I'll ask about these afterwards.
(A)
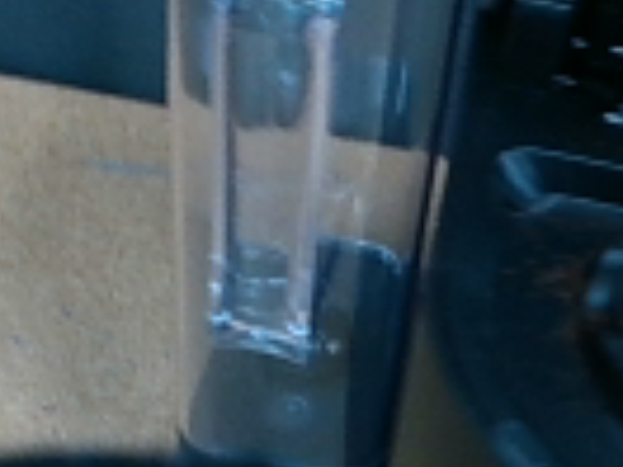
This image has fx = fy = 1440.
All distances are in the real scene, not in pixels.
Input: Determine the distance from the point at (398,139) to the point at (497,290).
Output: 15.4 cm
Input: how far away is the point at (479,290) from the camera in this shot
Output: 25.6 cm
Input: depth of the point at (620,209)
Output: 28.1 cm
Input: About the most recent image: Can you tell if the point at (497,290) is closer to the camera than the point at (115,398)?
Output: yep
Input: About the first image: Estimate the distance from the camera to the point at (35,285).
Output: 60.6 cm
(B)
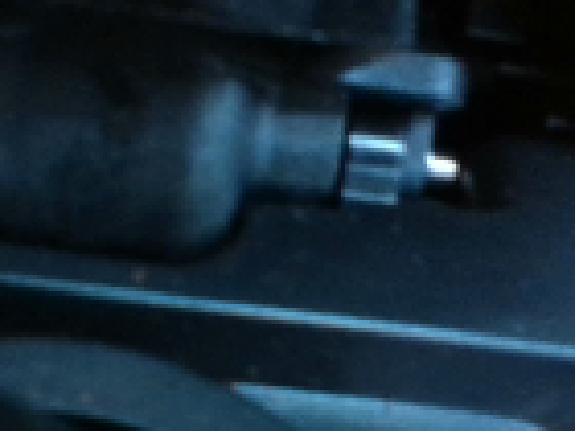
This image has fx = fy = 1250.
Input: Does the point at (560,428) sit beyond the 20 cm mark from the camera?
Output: nope
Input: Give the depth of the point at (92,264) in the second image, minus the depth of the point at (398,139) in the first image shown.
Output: -31.6 cm
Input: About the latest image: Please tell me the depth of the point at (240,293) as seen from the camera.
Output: 9.4 cm
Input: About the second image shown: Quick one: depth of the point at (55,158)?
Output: 9.1 cm
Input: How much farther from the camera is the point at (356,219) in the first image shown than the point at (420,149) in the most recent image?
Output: 32.7 cm
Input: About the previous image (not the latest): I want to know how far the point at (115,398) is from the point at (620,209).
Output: 32.5 cm
